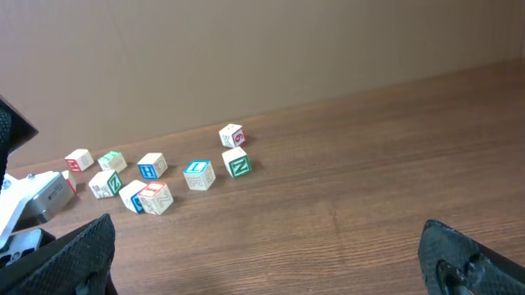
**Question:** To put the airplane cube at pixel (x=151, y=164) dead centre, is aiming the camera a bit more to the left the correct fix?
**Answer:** yes

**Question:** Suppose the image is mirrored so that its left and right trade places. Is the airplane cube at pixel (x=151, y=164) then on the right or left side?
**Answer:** right

